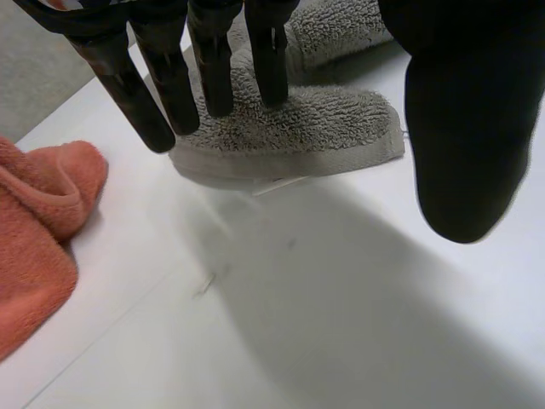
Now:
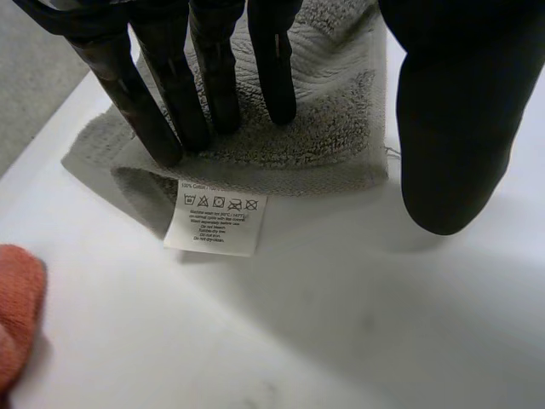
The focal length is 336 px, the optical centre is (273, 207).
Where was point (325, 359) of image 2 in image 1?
[262, 259]
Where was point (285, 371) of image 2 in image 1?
[238, 260]
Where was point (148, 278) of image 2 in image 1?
[176, 190]
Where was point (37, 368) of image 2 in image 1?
[91, 229]
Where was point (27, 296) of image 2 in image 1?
[94, 181]
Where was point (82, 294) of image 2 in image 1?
[129, 190]
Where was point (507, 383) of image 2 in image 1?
[343, 288]
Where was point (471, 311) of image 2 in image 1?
[346, 252]
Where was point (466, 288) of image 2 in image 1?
[350, 240]
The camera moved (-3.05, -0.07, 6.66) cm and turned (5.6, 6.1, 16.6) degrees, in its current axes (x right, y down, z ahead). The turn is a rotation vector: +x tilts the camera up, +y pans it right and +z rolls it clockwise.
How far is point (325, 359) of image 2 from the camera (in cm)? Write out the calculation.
Match in image 1: (262, 259)
Lens distortion: small
Without the rotation = (262, 259) rotated by (-5.6, -6.1, -16.6) degrees = (246, 300)
Shift in x = 246 − 325 = -79 px
Pixels from centre = 246 − 273 = -27 px
Depth = (focal length × move right − pixels from centre × move ahead) / shift = (336 × (-3.05) − (-27) × 6.66) / (-79) = (-1024.8 − (-179.82)) / (-79) = -844.98 / (-79) = 10.7 cm
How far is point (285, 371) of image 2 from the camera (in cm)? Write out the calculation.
Match in image 1: (238, 260)
Lens distortion: small
Without the rotation = (238, 260) rotated by (-5.6, -6.1, -16.6) degrees = (223, 308)
Shift in y = 308 − 371 = -63 px
Pixels from centre = 308 − 207 = 101 px
Depth = (focal length × move down − pixels from centre × move ahead) / shift = (336 × (-0.07) − 101 × 6.66) / (-63) = (-23.52 − 672.66) / (-63) = -696.18 / (-63) = 11.1 cm
